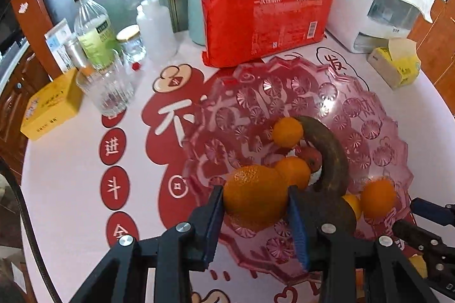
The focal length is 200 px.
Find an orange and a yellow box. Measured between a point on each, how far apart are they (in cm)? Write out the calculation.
Orange: at (288, 131), depth ≈ 23.4 cm
Yellow box: at (397, 63), depth ≈ 33.1 cm
Difference across the image ≈ 33.5 cm
Depth difference = 33.1 - 23.4 = 9.7 cm
Distance = √(difference across the image² + depth difference²) = √(33.5² + 9.7²) = 34.9 cm
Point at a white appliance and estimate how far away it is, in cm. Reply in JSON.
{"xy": [367, 15], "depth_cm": 29.0}
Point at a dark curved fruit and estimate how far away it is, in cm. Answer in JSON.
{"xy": [334, 178], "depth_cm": 21.8}
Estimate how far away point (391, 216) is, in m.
0.17
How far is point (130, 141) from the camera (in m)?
0.25
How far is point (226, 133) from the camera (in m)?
0.23
